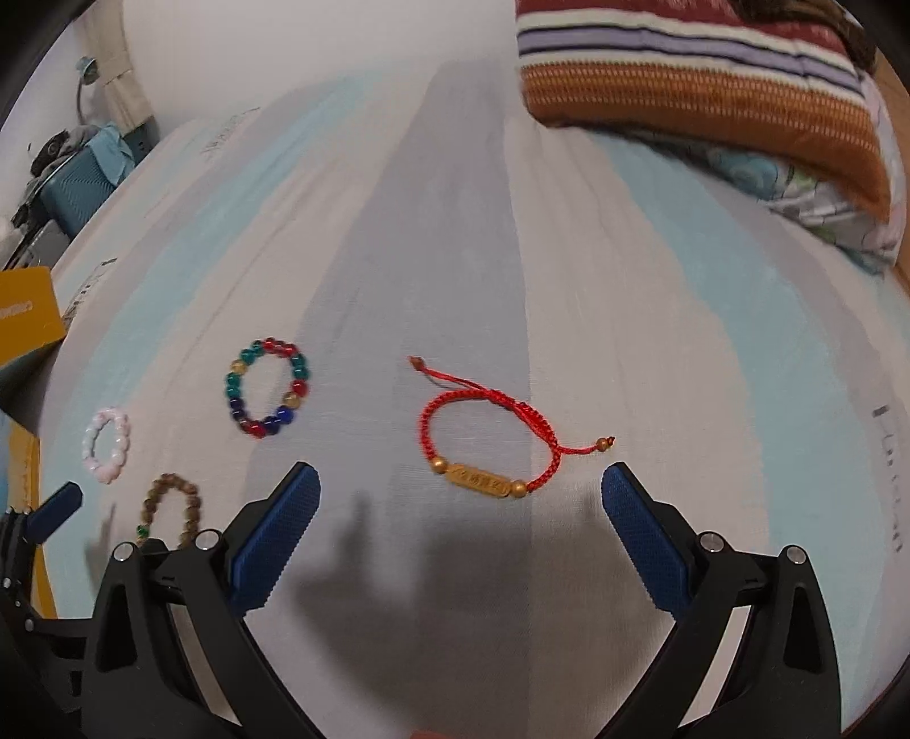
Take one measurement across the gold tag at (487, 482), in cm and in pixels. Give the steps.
Real size: about 3.1 cm
Opposite edges: (447, 470), (510, 490)
Size in the image = sqrt((510 - 447)^2 + (490 - 470)^2) = 66 px
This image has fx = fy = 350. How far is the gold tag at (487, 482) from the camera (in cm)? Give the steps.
Depth = focal length * real size / size in the image = 350 * 3.1 / 66 = 16.4 cm
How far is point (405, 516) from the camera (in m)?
0.150
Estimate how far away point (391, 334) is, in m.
0.210
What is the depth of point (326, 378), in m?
0.193
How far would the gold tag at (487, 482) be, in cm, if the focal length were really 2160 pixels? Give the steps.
Depth = focal length * real size / size in the image = 2160 * 3.1 / 66 = 101.5 cm
